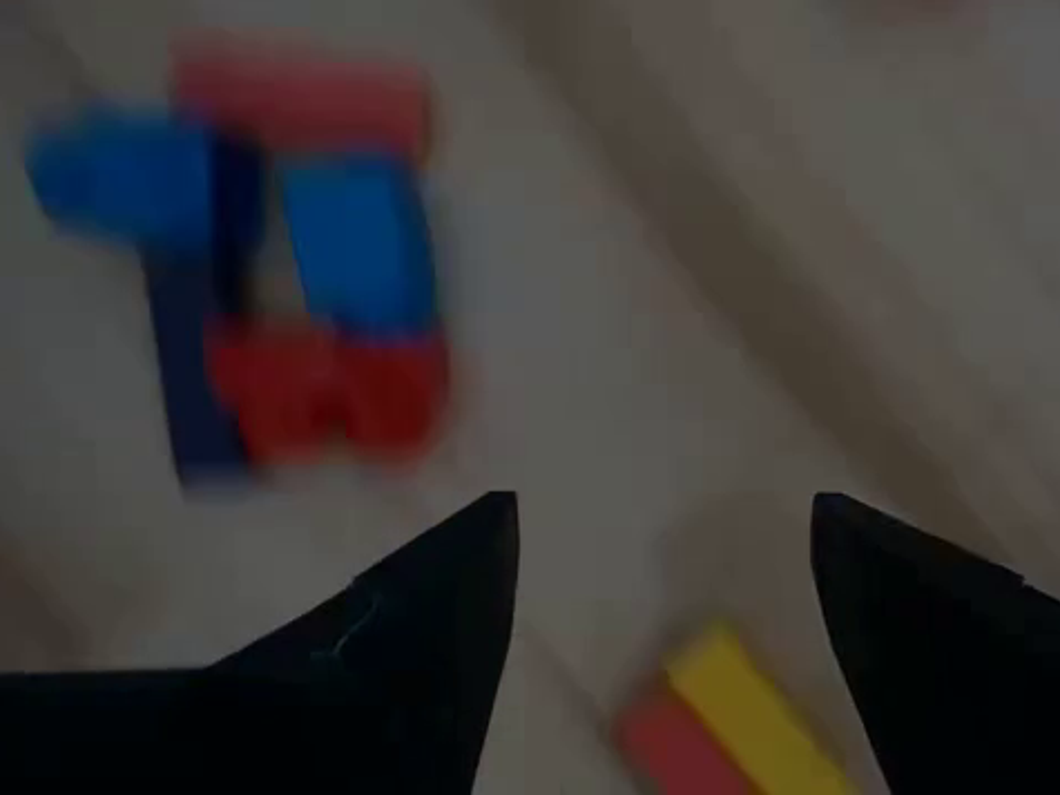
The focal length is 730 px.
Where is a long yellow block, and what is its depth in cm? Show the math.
Position in the image: (733, 695)
Edge pixels: (728, 751), (788, 704)
Size in pixels = √((788 − 728)² + (751 − 704)²) = 76 px
Actual size ≈ 2.5 cm
Distance = focal length × actual size / size in pixels = 730 × 2.5 / 76 = 24.0 cm
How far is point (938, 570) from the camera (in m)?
0.078
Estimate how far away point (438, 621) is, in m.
0.069
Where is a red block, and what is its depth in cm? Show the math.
Position in the image: (311, 103)
Edge pixels: (173, 81), (428, 122)
Size in pixels = √((428 − 173)² + (122 − 81)²) = 258 px
Actual size ≈ 7.7 cm
Distance = focal length × actual size / size in pixels = 730 × 7.7 / 258 = 21.8 cm
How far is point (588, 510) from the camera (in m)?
0.242
